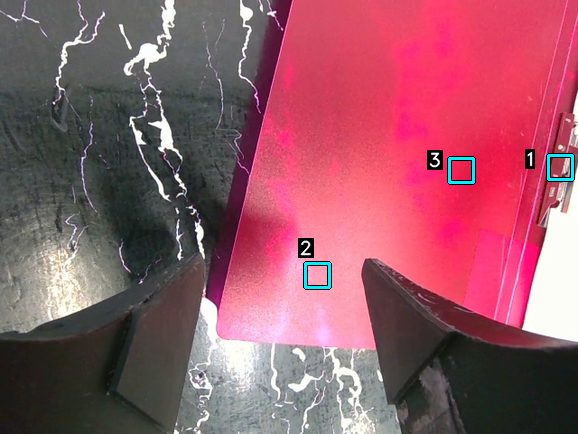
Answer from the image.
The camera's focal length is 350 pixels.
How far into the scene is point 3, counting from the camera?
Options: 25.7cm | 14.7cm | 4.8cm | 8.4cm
25.7cm
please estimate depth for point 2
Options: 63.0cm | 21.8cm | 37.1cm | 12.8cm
21.8cm
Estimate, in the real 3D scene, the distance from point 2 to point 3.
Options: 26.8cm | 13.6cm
13.6cm
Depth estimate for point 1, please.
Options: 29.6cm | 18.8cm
29.6cm
